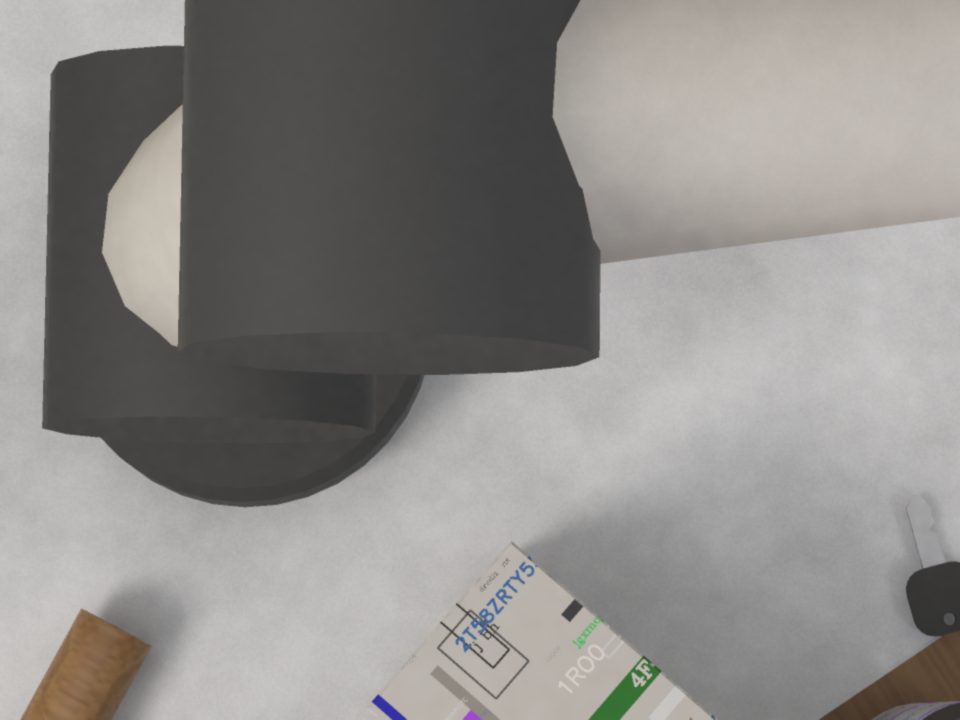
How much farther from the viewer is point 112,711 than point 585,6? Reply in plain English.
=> Around 14.5 inches, I think.
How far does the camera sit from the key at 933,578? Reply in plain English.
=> Estimated at 44.9 inches.
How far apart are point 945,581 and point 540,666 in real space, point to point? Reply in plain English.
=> I'd say 6.3 inches.
